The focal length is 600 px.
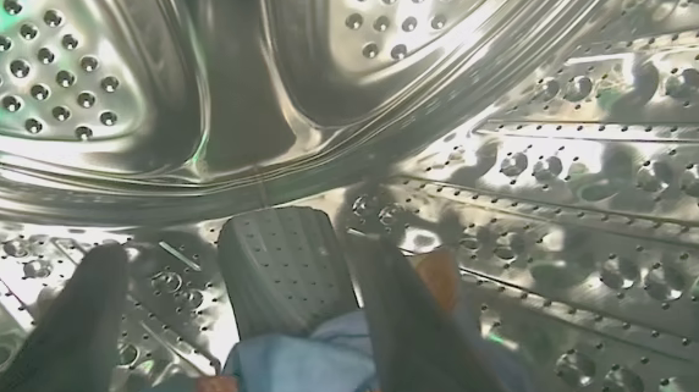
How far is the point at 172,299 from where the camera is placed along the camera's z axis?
1.006 feet

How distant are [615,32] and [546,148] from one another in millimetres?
63

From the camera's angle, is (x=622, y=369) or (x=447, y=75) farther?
(x=447, y=75)

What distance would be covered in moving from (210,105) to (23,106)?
9.7 centimetres

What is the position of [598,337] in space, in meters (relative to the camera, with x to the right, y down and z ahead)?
(0.094, 0.054, 0.252)

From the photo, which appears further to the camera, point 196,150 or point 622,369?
point 196,150

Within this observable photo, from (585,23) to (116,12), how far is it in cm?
23.0

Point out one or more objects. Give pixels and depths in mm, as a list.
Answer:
- grey ribbed paddle (284, 275): 273 mm

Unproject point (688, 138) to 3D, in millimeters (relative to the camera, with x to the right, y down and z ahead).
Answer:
(135, -24, 262)

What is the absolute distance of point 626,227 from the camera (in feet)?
0.873

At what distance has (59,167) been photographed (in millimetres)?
306

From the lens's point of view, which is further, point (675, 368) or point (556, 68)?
point (556, 68)

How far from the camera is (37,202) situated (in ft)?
0.998

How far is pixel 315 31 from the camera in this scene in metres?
0.302

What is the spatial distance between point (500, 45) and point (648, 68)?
70 mm

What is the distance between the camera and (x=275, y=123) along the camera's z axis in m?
0.332

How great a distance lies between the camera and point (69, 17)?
0.270 m

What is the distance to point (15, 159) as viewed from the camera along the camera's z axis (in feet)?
0.964
